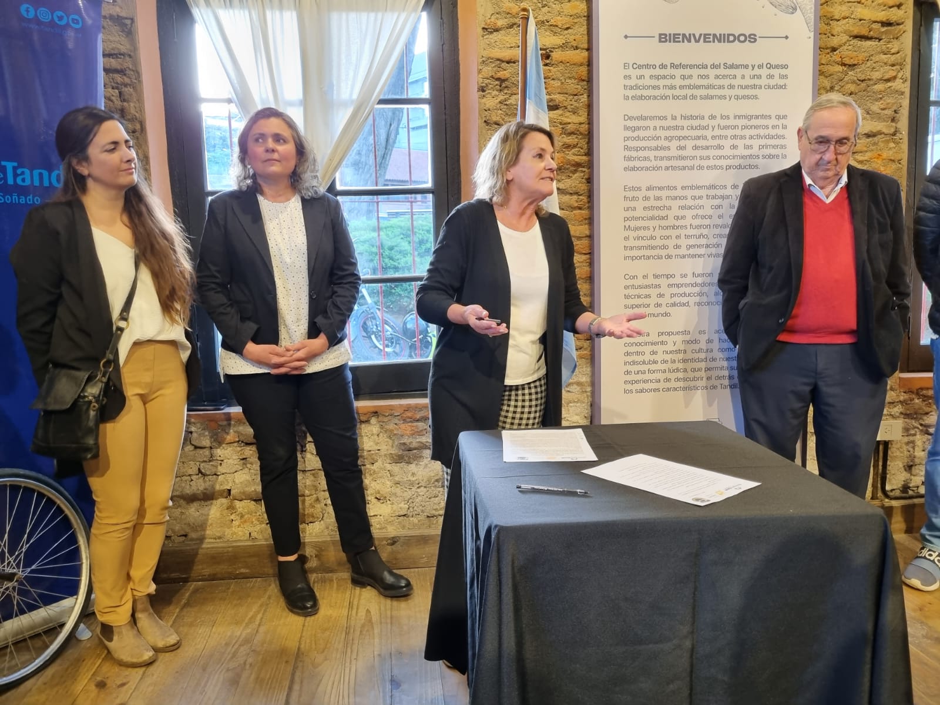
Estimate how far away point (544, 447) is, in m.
1.604
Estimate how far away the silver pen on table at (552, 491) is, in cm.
130.0
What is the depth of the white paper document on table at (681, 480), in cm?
135.4
